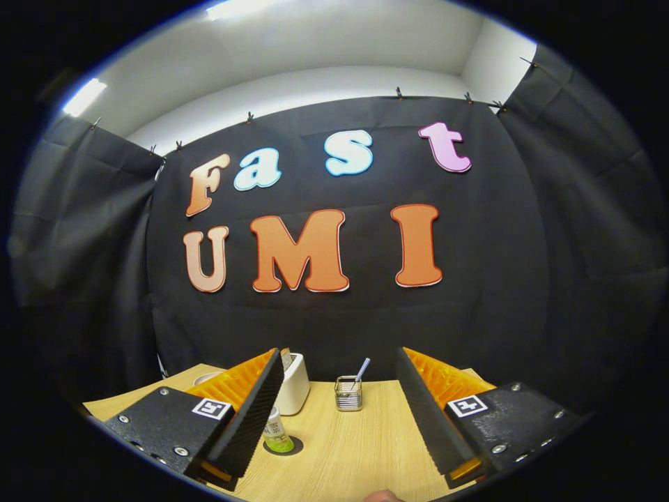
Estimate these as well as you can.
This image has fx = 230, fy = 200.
| depth reading for the spot at pixel column 298, row 385 | 20.5 inches |
| depth reading for the spot at pixel column 199, row 243 | 34.8 inches |
| depth reading for the spot at pixel column 306, row 124 | 34.8 inches |
| depth reading for the spot at pixel column 295, row 98 | 42.1 inches |
| depth reading for the spot at pixel column 443, row 298 | 25.3 inches |
